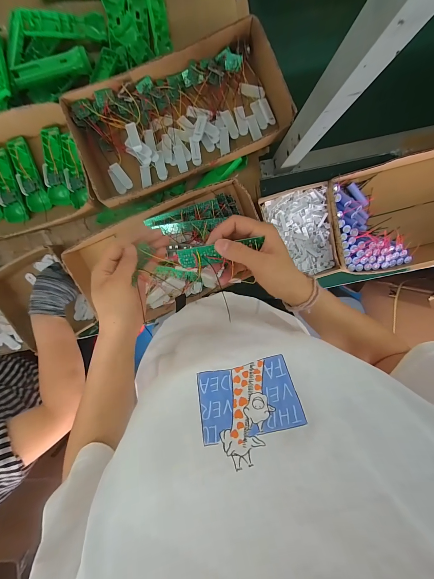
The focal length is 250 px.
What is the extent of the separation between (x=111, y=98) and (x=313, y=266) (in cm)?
56.8

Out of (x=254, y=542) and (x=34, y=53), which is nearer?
(x=254, y=542)

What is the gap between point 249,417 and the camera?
20.5 centimetres

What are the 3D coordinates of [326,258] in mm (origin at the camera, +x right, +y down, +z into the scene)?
(267, -75, 604)

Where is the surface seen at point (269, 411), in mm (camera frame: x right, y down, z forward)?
(44, 103, 208)

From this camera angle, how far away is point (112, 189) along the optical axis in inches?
21.70

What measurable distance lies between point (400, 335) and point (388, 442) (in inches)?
47.35

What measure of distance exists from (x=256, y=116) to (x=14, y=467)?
2.762 ft

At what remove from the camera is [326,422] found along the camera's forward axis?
193 mm

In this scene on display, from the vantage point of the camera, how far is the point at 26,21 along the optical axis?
0.518 metres

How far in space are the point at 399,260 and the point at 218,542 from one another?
65.0 centimetres

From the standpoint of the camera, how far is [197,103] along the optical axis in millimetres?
533

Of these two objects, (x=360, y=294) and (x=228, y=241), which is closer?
(x=228, y=241)

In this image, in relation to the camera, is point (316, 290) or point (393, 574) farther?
point (316, 290)

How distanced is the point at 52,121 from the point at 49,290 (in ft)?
1.203

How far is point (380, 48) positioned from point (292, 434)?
1.171ft

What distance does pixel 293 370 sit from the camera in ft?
0.740

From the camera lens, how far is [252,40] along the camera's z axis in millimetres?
497

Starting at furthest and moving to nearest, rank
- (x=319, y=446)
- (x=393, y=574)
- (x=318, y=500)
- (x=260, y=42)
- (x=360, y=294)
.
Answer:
1. (x=360, y=294)
2. (x=260, y=42)
3. (x=319, y=446)
4. (x=318, y=500)
5. (x=393, y=574)

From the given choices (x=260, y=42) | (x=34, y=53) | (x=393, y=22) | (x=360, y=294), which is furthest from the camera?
(x=360, y=294)

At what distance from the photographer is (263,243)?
28.3cm

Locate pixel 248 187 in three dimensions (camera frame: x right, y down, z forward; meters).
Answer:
(0.076, -0.250, 0.605)

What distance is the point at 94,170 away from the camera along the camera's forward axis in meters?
0.532
